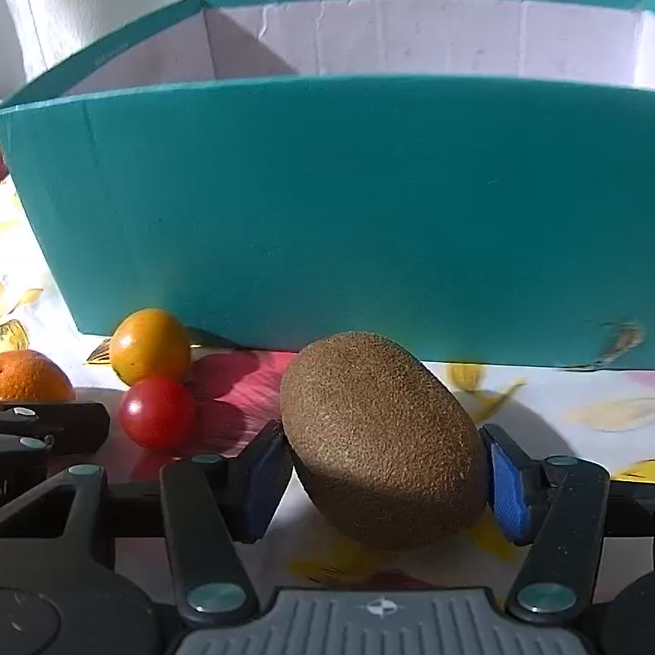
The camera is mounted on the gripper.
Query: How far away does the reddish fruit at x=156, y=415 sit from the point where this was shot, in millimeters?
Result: That's 172 millimeters.
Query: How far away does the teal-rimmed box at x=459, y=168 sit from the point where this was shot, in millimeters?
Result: That's 153 millimeters.
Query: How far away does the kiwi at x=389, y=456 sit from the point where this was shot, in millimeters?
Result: That's 113 millimeters.
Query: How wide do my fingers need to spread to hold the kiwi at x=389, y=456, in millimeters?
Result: I'd say 40 millimeters.
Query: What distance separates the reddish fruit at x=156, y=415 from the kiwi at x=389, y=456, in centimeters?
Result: About 9.6 centimeters, straight-line.
